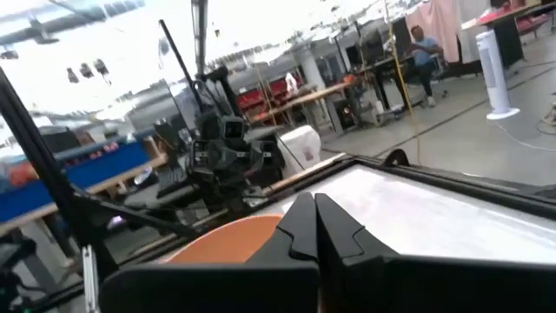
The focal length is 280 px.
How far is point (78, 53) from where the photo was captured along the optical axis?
4.210 m

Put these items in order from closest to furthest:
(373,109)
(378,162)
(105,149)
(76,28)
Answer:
(378,162), (105,149), (76,28), (373,109)

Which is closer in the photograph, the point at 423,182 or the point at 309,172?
the point at 423,182

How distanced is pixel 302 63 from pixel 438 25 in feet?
7.995

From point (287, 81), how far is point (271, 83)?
11.83 inches

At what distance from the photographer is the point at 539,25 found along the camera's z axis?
475.6 centimetres

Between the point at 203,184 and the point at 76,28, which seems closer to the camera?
the point at 203,184

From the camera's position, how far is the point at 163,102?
4.754m

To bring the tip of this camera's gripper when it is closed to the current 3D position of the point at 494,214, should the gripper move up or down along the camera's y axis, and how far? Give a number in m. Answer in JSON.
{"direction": "down", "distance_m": 0.067}

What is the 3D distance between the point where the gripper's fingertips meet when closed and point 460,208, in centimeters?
46.5

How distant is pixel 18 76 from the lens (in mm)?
3936

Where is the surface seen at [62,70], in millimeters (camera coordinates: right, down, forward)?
(-3261, -1292, 4160)

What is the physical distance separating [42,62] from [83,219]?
15.482 ft

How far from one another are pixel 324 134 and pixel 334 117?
0.370m

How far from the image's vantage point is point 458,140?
305.0 centimetres

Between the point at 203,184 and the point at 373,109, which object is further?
the point at 373,109

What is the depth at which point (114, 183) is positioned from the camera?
2331mm

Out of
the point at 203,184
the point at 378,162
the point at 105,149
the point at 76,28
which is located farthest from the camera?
the point at 76,28

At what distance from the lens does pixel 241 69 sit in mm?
5254

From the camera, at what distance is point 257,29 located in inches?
202.34

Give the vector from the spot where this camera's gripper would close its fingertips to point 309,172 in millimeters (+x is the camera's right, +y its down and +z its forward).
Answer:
(85, 31, 807)

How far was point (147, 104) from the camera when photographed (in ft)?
15.391

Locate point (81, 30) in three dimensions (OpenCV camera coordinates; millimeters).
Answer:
(-2957, -1878, 4135)

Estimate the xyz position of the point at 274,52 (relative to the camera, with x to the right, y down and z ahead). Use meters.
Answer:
(-0.114, -1.971, 5.293)

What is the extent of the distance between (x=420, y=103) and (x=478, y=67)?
3.829 feet

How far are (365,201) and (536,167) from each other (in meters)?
2.171

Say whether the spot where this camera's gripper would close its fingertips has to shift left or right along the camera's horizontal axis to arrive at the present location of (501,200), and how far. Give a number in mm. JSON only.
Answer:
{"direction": "right", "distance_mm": 331}
